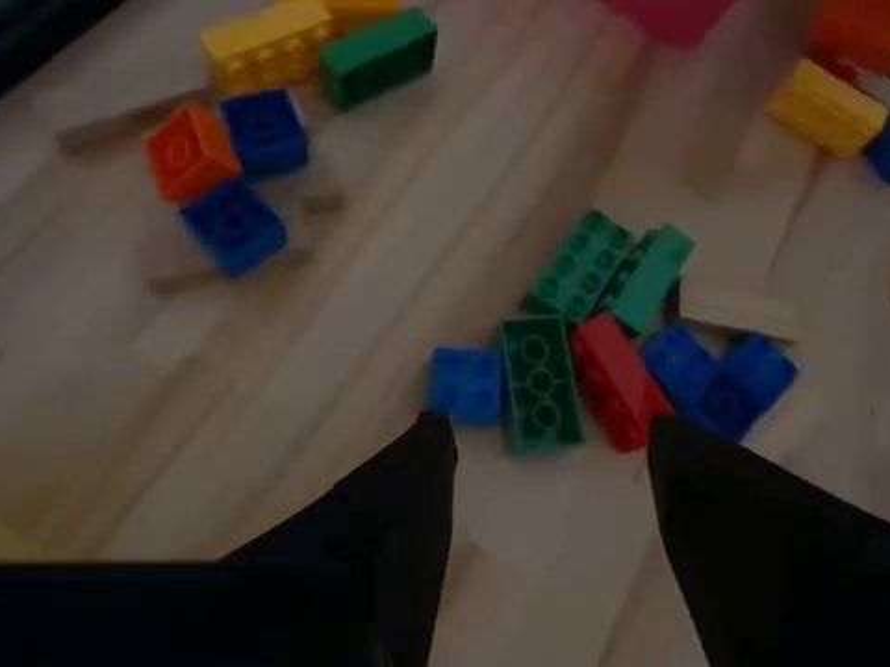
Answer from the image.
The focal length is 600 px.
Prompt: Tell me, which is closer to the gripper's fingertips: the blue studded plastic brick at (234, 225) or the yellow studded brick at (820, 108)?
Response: the blue studded plastic brick

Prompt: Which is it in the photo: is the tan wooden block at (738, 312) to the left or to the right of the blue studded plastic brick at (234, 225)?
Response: right

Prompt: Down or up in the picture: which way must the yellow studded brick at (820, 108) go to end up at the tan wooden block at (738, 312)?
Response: down

